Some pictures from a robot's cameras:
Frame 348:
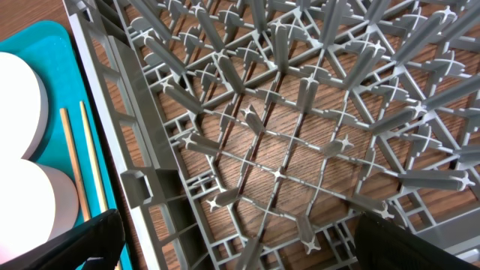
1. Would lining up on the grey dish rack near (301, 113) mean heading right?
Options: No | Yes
Yes
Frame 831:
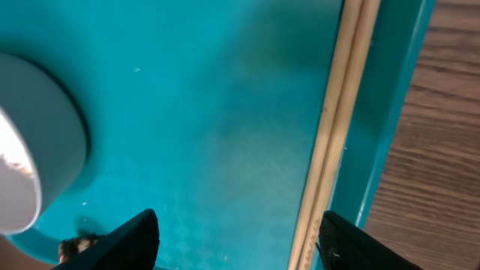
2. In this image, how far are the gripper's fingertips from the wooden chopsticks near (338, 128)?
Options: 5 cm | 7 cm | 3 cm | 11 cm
7 cm
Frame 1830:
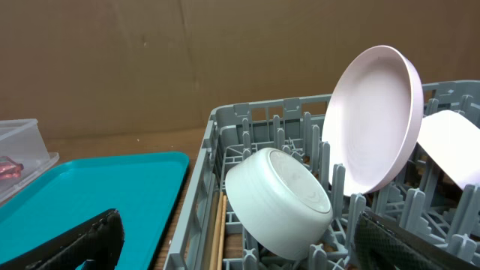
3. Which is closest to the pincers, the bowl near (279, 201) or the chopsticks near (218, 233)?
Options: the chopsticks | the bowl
the bowl
